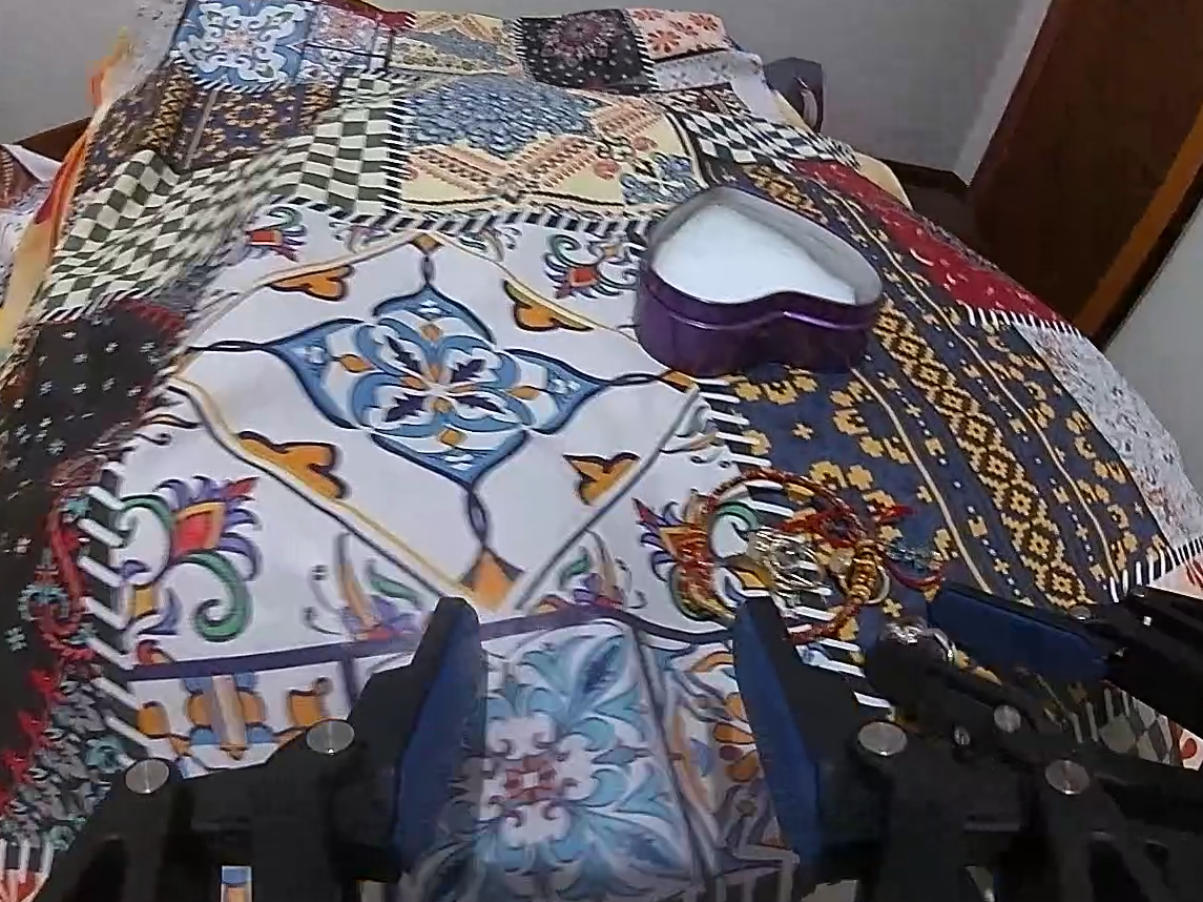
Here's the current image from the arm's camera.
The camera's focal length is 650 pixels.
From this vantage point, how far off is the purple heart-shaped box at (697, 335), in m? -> About 0.234 m.
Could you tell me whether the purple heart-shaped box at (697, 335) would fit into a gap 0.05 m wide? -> Nope.
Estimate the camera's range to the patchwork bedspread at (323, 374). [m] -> The camera is 0.187 m from the patchwork bedspread at (323, 374).
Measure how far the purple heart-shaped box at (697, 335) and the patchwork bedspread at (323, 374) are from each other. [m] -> approx 0.132 m
